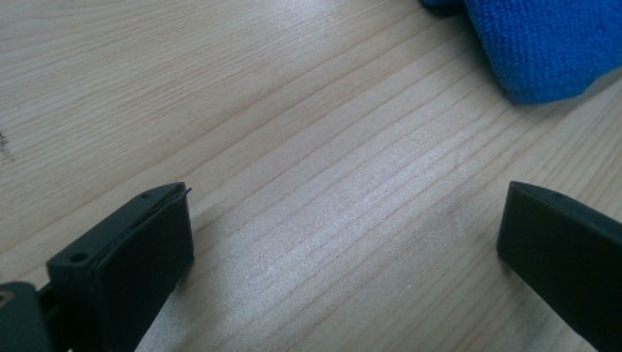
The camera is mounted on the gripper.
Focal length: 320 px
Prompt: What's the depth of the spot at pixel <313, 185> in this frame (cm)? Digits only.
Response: 10.7

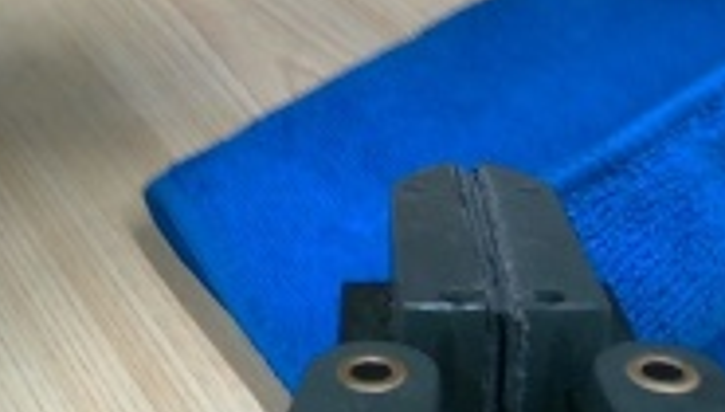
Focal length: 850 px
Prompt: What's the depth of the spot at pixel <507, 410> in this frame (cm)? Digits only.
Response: 8.0

